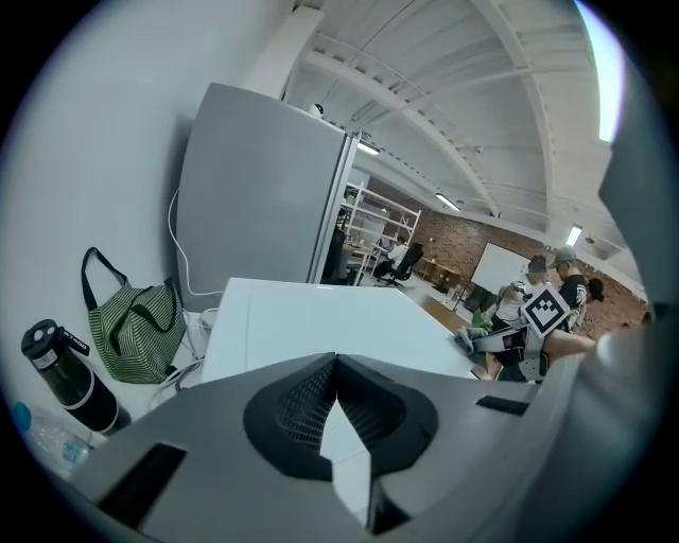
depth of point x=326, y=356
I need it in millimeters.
Point x=326, y=356 sits about 93mm away.
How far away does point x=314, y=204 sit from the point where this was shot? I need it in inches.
About 23in from the camera.
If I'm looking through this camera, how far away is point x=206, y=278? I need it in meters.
I'd estimate 0.46m.
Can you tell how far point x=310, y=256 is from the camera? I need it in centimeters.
Roughly 63cm.
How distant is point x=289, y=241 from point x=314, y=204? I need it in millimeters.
approx 170mm
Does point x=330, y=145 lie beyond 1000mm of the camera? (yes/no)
no
